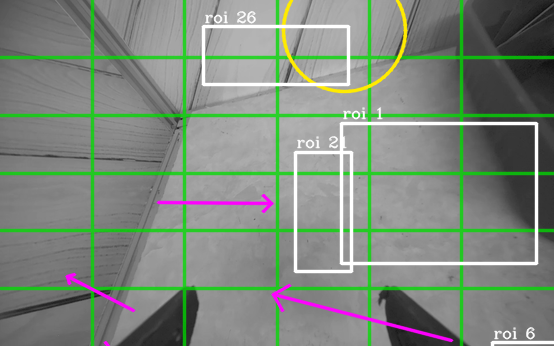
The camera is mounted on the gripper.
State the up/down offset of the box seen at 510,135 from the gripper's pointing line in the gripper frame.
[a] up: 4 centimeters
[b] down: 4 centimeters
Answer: a
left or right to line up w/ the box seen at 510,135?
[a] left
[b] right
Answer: b
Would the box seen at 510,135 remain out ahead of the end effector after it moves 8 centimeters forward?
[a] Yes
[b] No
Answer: a
